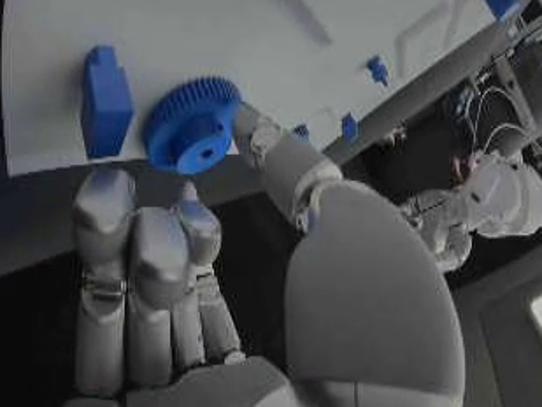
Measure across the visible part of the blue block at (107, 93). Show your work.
Actual size ≈ 3.1 cm
Opposite edges: (107, 46), (107, 157)
Size in the image = 157 - 46 = 111 px
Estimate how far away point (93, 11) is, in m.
0.052
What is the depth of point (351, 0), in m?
0.090
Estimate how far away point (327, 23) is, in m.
0.097
